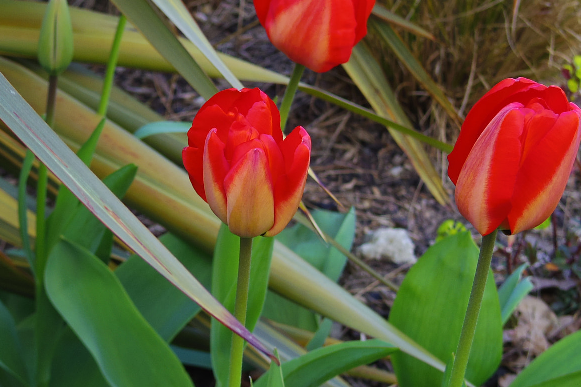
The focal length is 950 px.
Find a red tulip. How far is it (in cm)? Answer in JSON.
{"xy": [514, 155], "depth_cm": 36.4}
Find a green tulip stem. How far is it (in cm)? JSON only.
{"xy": [463, 345], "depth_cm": 39.1}
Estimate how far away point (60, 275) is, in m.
0.538
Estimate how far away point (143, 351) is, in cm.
53.2
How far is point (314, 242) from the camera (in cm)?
76.4
